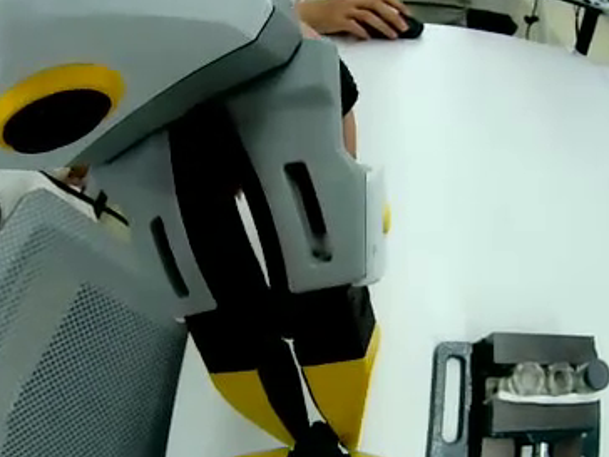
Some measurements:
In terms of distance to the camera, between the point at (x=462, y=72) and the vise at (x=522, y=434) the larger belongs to the point at (x=462, y=72).
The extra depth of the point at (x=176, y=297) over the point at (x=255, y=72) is three centimetres.
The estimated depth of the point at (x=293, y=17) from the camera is seven centimetres.
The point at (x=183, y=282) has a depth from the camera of eleven centimetres.
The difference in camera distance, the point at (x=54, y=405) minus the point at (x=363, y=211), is eleven centimetres.
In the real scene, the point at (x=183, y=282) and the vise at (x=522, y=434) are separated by nineteen centimetres, point to point.
